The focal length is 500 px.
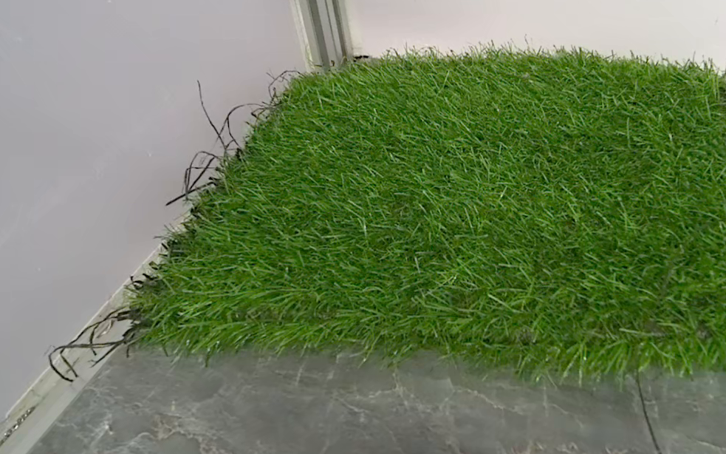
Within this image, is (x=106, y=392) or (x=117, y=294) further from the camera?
(x=117, y=294)

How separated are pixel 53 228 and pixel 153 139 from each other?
0.078 m

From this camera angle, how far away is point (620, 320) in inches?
7.76

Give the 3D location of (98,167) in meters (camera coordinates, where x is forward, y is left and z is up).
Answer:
(0.320, 0.152, 0.033)

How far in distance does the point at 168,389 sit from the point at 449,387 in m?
0.128

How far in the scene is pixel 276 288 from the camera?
0.786 feet

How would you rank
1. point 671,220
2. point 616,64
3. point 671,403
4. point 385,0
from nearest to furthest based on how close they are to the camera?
point 671,403
point 671,220
point 616,64
point 385,0

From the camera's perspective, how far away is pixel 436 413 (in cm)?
21.2

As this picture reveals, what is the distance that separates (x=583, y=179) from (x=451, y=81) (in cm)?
14.0

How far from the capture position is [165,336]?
255mm

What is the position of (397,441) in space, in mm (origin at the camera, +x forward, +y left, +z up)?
(207, -16, -83)

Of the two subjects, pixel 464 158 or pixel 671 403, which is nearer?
pixel 671 403

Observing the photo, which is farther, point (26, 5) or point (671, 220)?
point (26, 5)

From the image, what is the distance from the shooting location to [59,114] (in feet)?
0.971

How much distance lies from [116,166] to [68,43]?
6.9cm

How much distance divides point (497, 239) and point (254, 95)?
258mm

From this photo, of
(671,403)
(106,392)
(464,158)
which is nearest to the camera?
(671,403)

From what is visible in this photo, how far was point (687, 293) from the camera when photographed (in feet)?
0.647

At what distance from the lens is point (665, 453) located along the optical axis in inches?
7.12

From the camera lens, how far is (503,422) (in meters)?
0.203

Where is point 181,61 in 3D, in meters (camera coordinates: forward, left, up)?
(0.356, 0.119, 0.105)

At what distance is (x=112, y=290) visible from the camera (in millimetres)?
340

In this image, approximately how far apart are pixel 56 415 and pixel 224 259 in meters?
0.095
